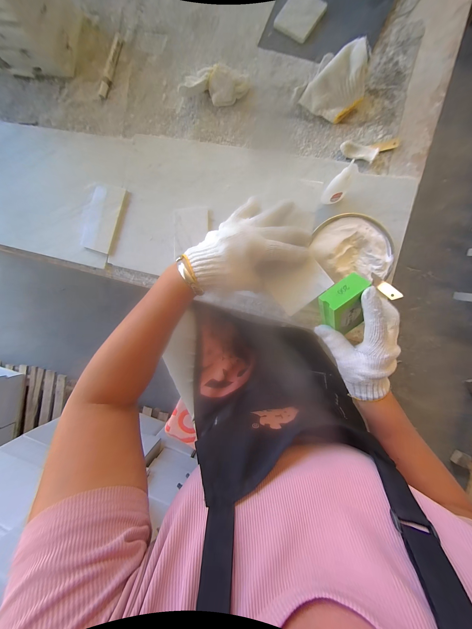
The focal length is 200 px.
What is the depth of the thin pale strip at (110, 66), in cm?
47.6
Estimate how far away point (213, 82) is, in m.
0.40
